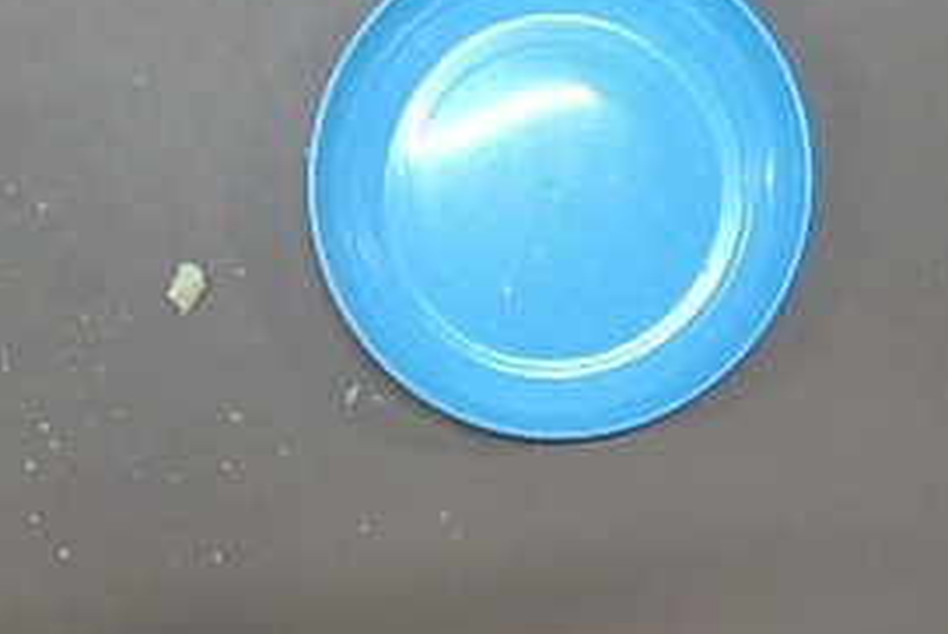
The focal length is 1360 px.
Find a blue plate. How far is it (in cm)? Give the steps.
Pixel: (561, 159)
Edge pixels: (309, 182), (809, 182)
Apparent span = 809 - 309 = 500 px
Real span ≈ 19.7 cm
Depth = focal length * real span / apparent span = 1360 * 19.7 / 500 = 53.6 cm
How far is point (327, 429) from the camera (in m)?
0.566
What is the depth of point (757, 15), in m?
0.543
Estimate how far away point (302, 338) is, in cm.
56.1
